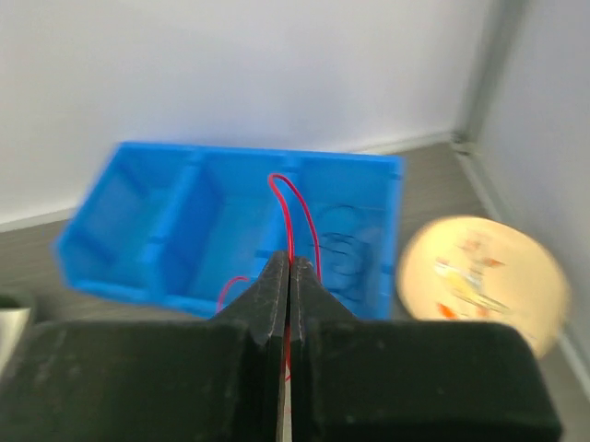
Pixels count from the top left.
Compare the spot at pixel (x=169, y=173) with the spot at pixel (x=554, y=160): which one is closer to the camera?

spot at pixel (x=554, y=160)

How far does the camera sit from the spot at pixel (x=73, y=182)? In centimeters, please.

65.6

is the camera less than 140 centimeters away from the spot at pixel (x=110, y=140)

Yes

what is the distance from camera to the spot at pixel (x=78, y=101) minus the distance to the spot at pixel (x=462, y=356)
In centimeters, please.

49.4

Camera distance of the spot at pixel (x=118, y=50)? In centimeters, please.

47.3

Estimate how far the spot at pixel (x=110, y=140) lies from the spot at pixel (x=78, y=101) in the physical scene. In centimeters, please.

7.8

What's the spatial distance between the spot at pixel (x=462, y=356) and the spot at pixel (x=118, y=50)? In centimeters, please.

56.0

